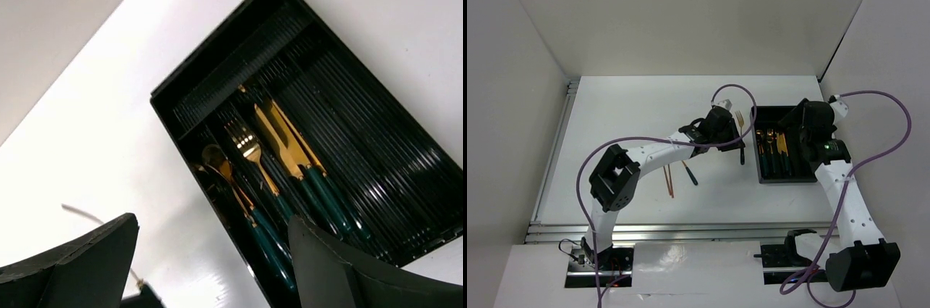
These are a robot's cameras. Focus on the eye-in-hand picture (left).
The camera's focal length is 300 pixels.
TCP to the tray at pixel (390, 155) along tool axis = 142 mm.
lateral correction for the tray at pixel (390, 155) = Right.
